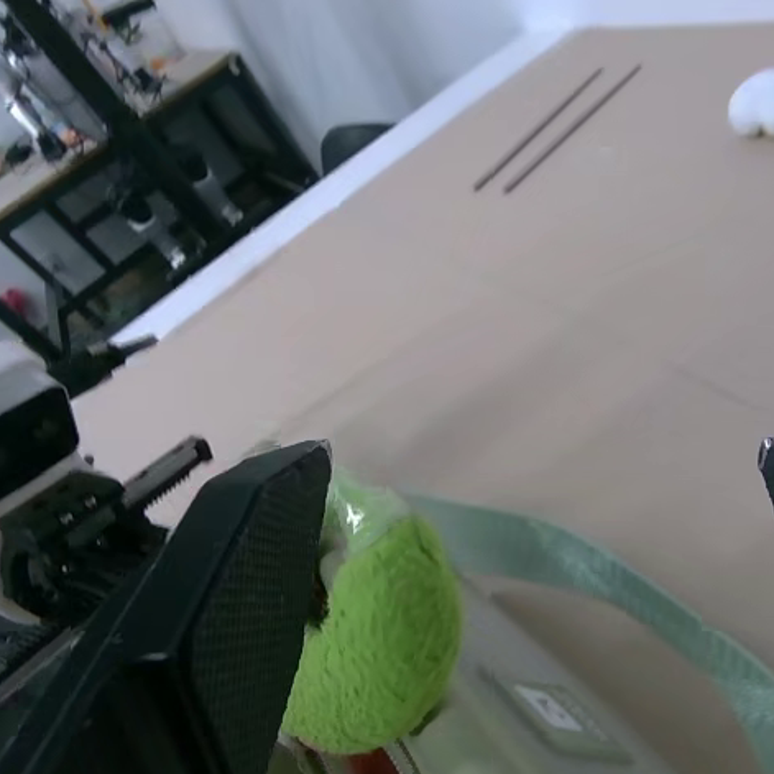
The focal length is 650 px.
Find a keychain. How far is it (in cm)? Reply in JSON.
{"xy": [370, 633], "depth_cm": 10.4}
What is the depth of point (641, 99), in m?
0.583
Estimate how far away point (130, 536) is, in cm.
24.2
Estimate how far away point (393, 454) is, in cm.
40.8
